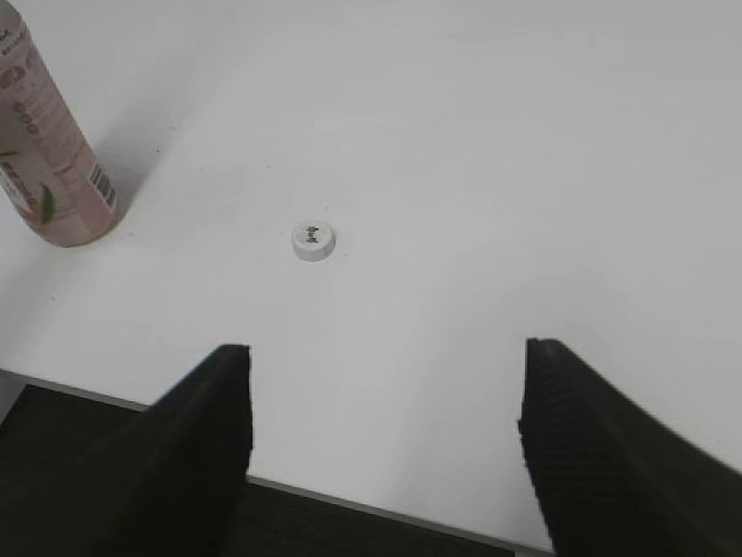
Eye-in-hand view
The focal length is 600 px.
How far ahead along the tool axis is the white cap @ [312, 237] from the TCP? Approximately 11.5 in.
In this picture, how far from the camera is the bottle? Approximately 15.1 in.
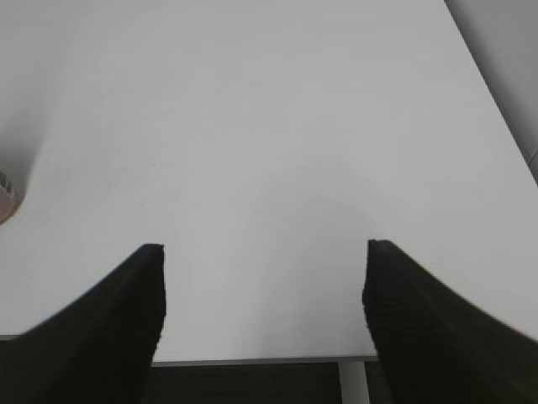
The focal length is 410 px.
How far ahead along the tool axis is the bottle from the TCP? Approximately 10.2 in.
